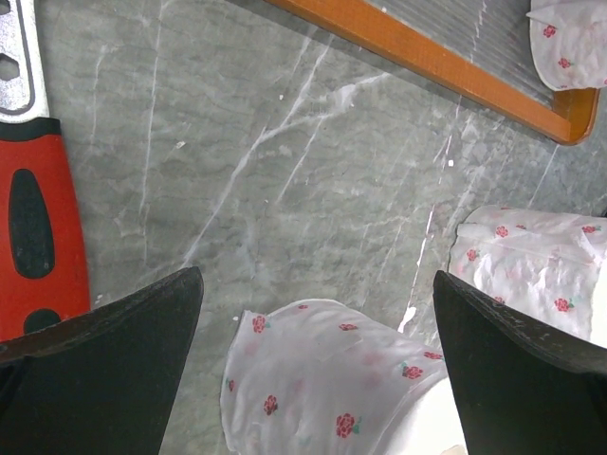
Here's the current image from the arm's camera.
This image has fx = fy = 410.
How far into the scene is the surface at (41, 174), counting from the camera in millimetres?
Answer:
159 millimeters
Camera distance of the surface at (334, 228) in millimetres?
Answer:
265 millimeters
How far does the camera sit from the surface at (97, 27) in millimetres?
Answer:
174 millimeters
